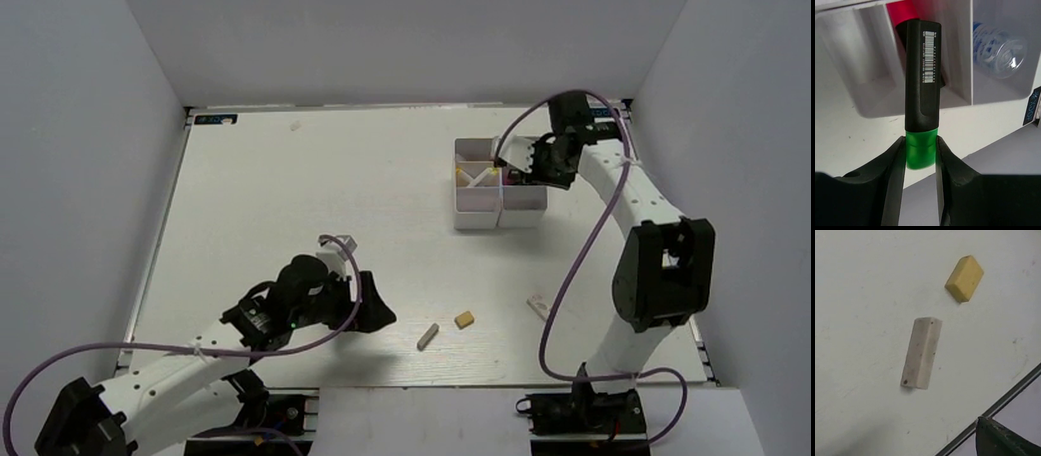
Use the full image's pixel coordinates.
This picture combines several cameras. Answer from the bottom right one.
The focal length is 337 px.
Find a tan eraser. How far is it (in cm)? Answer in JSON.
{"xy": [965, 278], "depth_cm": 27.7}
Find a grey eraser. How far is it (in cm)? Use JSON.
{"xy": [921, 352], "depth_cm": 25.1}
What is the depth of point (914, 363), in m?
0.255
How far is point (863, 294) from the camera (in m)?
0.235
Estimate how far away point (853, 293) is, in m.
0.230
